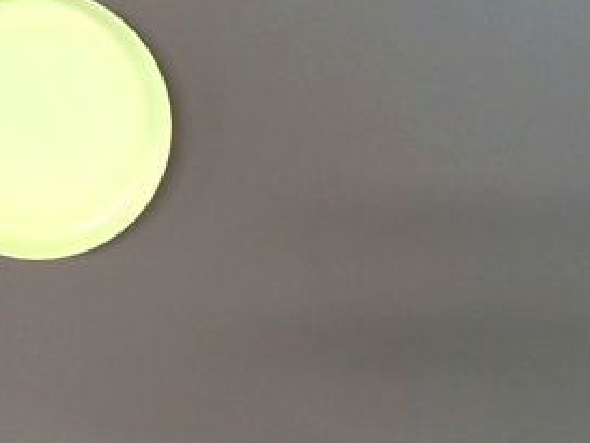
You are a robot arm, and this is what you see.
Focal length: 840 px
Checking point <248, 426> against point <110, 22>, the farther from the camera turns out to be point <248, 426>.
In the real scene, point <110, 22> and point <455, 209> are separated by 28 centimeters, point to point.
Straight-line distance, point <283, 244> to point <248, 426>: 15 centimeters.
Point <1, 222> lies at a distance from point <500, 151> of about 36 centimeters.
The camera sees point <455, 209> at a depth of 63 centimeters.
